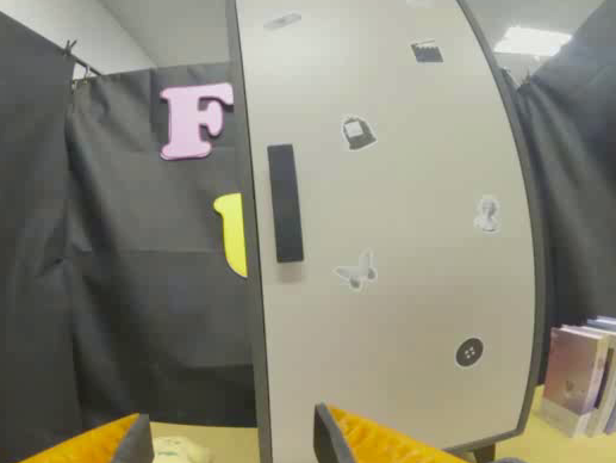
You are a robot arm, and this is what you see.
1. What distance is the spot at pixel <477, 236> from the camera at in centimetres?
approximately 43.3 cm
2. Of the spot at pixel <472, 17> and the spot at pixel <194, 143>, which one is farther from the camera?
the spot at pixel <194, 143>
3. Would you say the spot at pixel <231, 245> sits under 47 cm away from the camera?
no
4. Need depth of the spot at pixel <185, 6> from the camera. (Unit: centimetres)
approximately 243.8 cm
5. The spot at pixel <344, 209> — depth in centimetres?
approximately 44.5 cm
